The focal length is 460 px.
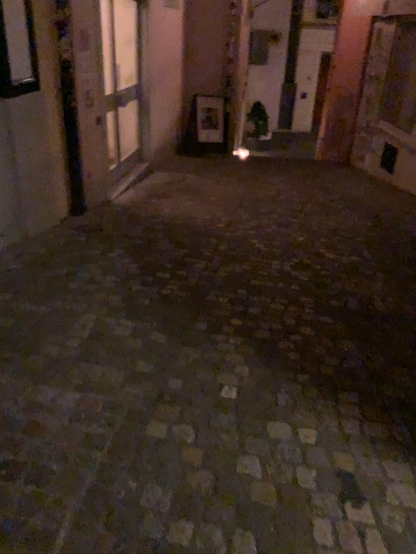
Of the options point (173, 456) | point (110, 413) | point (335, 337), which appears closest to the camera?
point (173, 456)

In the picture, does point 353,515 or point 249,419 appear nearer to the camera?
point 353,515

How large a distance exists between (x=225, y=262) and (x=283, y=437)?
2.01 meters

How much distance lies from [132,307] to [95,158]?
2513 mm

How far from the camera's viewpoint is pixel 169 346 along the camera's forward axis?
2400 millimetres

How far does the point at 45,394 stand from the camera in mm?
1936

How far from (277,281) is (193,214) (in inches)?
70.6

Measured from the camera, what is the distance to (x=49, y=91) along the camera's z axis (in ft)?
12.7

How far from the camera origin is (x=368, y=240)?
4.53 metres

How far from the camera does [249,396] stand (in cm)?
205

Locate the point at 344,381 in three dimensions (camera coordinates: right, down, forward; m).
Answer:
(0.66, 0.53, 2.22)

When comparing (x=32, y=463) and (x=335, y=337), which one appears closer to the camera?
(x=32, y=463)

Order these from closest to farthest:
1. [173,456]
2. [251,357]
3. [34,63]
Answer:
[173,456], [251,357], [34,63]

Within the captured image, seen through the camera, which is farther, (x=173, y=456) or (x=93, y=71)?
(x=93, y=71)

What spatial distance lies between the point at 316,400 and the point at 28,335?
1.44 m

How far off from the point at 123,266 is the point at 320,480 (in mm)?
2157

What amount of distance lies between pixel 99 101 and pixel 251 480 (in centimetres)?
407

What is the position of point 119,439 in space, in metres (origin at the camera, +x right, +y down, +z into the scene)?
(-0.33, 0.64, 1.75)

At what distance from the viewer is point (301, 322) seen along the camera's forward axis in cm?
280

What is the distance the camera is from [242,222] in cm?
478

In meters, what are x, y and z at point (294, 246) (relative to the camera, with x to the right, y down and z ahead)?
(0.79, -0.22, 4.19)

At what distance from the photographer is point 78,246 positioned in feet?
12.1

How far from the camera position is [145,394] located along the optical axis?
2.02 metres
